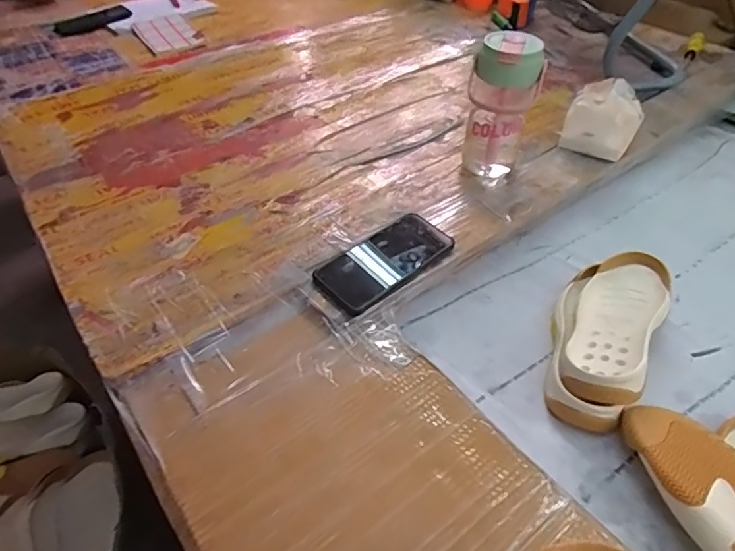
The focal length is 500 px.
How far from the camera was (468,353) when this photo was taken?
57.2 centimetres

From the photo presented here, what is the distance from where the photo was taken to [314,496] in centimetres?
41.7

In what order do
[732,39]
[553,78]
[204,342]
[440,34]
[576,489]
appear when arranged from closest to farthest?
[576,489] → [204,342] → [553,78] → [440,34] → [732,39]

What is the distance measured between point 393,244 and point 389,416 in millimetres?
216

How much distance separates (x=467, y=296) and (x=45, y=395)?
652 millimetres

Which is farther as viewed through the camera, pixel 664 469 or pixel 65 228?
pixel 65 228

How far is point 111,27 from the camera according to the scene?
3.941 feet

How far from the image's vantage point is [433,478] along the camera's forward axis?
1.402 ft

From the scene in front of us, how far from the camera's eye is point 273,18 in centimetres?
126.6

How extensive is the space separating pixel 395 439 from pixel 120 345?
296 mm

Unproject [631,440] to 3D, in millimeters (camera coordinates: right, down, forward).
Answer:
(245, 153, 464)

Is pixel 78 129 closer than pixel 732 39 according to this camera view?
Yes

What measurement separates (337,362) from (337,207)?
0.258m

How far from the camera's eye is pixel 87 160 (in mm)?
779

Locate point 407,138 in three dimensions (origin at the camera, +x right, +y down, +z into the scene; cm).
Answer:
(6.6, -22.7, 82.5)

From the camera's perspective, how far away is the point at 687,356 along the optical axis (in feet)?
1.876

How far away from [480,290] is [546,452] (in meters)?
0.225

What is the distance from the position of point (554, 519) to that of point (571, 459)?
0.090 metres

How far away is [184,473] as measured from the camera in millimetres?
432

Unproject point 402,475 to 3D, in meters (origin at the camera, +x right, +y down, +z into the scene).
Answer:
(0.030, 0.172, 0.429)

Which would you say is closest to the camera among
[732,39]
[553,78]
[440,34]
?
[553,78]

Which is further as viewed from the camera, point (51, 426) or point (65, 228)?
point (51, 426)

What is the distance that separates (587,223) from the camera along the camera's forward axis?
2.447 ft
